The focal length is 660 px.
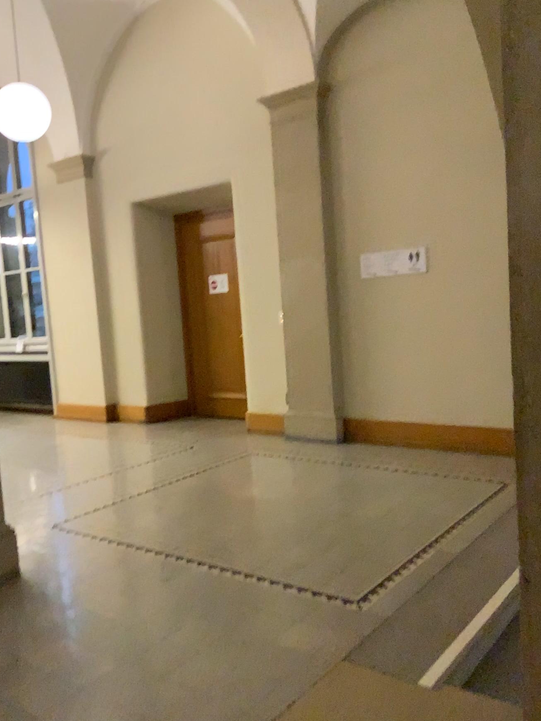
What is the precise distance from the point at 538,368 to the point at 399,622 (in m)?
1.86

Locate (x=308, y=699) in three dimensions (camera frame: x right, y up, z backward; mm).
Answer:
(130, -1146, -2236)

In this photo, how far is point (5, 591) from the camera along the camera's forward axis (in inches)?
130

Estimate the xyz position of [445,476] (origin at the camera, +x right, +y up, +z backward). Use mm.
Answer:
(1304, -866, -4916)

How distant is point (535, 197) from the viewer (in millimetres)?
1175

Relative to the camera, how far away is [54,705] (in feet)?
7.58

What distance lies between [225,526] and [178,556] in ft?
1.63

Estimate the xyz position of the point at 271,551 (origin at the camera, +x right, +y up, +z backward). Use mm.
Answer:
(7, -1037, -3594)

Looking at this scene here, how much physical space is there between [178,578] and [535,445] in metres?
2.47

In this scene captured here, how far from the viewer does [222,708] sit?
2232 millimetres

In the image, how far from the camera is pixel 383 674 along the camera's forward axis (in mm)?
2386

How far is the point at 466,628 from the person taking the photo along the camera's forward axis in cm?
261

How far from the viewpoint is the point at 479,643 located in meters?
2.59

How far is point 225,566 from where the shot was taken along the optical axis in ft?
11.2

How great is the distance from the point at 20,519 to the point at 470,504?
2.87m

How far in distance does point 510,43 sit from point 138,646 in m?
2.46

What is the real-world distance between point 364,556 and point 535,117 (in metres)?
2.72

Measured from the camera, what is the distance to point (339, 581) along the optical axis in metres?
3.17
